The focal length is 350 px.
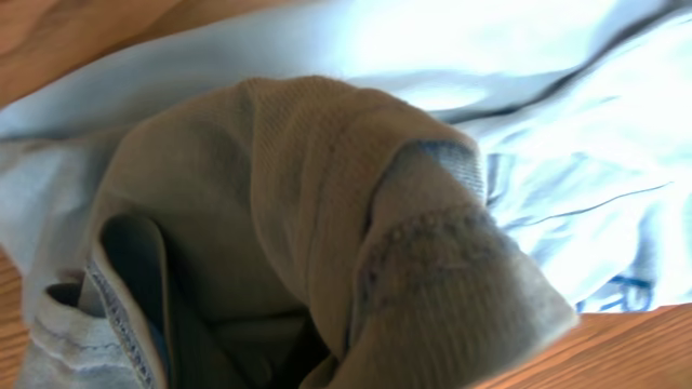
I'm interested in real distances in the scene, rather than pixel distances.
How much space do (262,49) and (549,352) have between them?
28.5 centimetres

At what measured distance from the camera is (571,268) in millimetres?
216

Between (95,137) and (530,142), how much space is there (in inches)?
7.99

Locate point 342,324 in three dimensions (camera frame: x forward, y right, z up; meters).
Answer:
(0.065, -0.001, -0.024)

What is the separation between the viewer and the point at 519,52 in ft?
0.531

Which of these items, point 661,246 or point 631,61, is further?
point 661,246

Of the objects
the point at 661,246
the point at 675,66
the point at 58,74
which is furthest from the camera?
the point at 661,246

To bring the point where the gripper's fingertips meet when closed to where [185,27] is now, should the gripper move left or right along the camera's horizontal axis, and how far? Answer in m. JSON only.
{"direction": "left", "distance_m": 0.064}

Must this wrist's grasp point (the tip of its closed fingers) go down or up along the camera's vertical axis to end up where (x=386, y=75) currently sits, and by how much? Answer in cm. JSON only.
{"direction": "up", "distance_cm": 8.7}

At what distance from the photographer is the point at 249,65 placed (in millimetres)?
147

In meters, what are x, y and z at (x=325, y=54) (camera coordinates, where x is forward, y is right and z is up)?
(0.150, -0.009, 0.060)

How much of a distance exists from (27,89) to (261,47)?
9.3cm

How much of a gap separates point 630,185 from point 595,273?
5.9 centimetres

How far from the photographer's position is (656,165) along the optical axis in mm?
201

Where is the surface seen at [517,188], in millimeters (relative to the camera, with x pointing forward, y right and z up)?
(191, 93, 4)

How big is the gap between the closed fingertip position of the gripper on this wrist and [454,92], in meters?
0.116

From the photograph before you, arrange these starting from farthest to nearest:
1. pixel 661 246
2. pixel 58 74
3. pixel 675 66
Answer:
pixel 661 246 → pixel 675 66 → pixel 58 74

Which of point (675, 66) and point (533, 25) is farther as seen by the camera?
point (675, 66)

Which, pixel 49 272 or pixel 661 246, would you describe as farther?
pixel 661 246

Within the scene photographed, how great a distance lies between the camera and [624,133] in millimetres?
189

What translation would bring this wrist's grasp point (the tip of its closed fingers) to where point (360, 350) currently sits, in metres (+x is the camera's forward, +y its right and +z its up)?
(-0.038, 0.003, 0.008)

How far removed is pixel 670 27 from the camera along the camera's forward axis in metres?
0.169

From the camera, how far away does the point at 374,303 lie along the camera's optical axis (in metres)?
0.057

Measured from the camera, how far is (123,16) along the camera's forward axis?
134mm

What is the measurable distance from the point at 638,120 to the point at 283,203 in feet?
0.687

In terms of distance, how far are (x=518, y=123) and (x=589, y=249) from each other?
0.340 feet

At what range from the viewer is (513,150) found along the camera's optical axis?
0.592 feet
